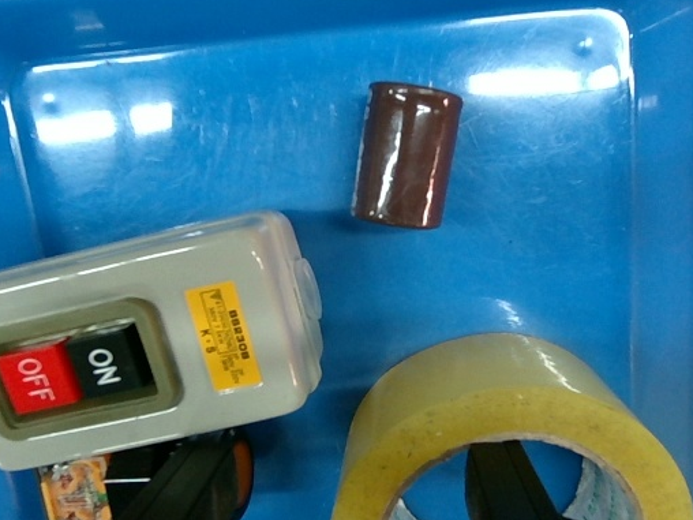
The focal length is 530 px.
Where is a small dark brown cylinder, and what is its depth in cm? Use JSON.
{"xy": [412, 120], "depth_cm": 15.9}
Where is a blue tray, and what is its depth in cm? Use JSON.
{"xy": [142, 85], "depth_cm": 18.1}
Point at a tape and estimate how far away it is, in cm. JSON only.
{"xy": [487, 386], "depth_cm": 15.4}
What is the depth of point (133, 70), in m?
0.180
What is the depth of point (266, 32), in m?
0.174
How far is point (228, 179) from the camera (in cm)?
18.7
